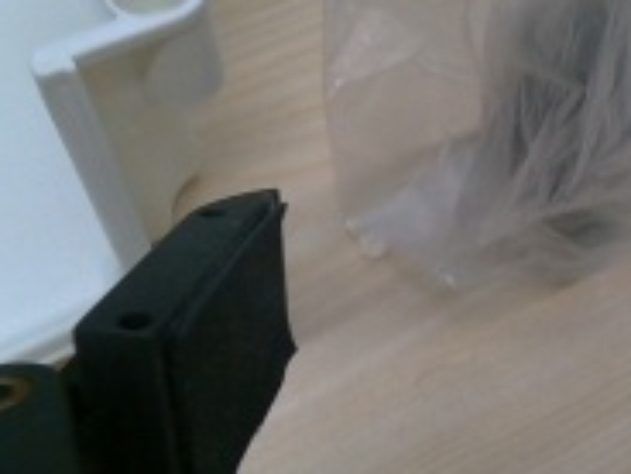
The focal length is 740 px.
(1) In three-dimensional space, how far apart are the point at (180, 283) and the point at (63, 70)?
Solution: ~7.1 cm.
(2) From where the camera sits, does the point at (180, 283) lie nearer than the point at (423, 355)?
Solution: Yes.
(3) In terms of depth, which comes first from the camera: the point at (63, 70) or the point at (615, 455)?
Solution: The point at (63, 70).
